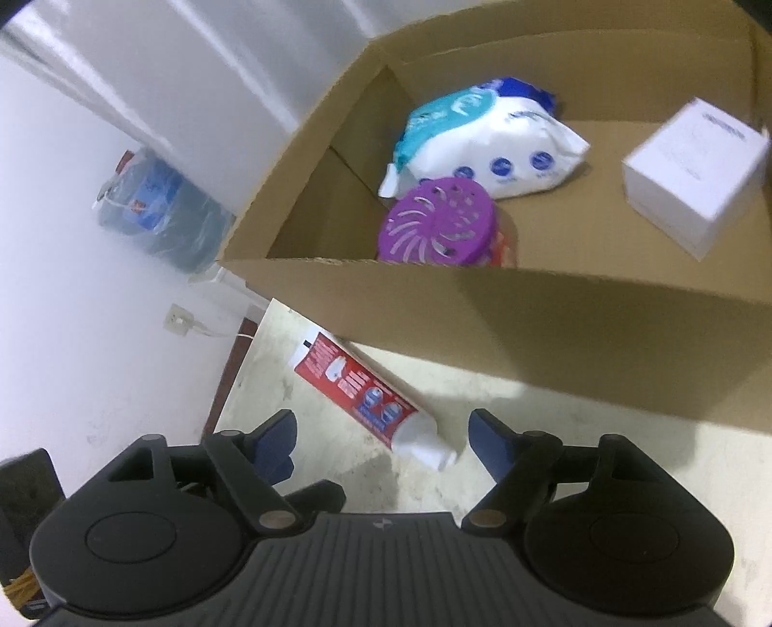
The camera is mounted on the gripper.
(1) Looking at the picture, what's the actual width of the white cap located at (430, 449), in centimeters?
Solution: 1.7 cm
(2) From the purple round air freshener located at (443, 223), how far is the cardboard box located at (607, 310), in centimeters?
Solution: 11.7 cm
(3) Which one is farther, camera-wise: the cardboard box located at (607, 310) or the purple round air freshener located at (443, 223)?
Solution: The purple round air freshener
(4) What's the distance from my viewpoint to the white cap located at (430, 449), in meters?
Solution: 0.185 m
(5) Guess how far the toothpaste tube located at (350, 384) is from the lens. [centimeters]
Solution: 21.5 cm
